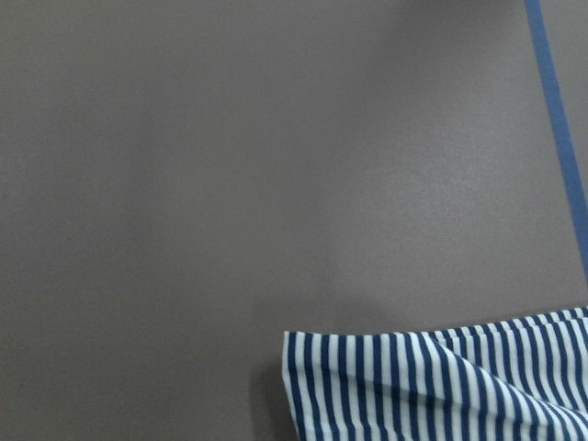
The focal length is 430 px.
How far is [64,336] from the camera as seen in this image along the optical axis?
189 mm

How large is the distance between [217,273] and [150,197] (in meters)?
0.053

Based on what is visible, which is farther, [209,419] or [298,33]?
[298,33]

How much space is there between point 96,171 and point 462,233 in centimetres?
18.8

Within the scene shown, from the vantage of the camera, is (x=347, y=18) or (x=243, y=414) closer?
(x=243, y=414)

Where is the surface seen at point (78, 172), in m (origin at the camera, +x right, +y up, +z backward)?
(-0.110, 0.026, -0.217)

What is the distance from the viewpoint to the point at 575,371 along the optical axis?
19.2cm

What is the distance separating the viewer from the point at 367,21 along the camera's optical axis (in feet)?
0.861

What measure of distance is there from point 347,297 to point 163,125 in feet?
0.434

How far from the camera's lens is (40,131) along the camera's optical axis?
224 mm

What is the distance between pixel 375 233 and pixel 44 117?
0.185 m

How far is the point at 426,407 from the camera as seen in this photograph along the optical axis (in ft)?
0.586

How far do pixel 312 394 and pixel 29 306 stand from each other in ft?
0.436

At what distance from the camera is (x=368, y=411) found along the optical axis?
17.9 cm

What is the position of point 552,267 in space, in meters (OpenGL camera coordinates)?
(0.129, -0.022, -0.213)

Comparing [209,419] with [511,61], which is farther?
[511,61]

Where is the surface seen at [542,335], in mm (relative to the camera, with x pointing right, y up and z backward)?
(113, -52, -195)

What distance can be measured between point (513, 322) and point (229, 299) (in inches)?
5.20

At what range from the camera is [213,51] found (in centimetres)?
24.8

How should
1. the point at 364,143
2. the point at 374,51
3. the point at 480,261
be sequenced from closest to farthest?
the point at 480,261
the point at 364,143
the point at 374,51

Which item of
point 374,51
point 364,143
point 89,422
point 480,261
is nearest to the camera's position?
point 89,422

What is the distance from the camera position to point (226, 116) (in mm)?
233

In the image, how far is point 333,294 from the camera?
0.202 metres
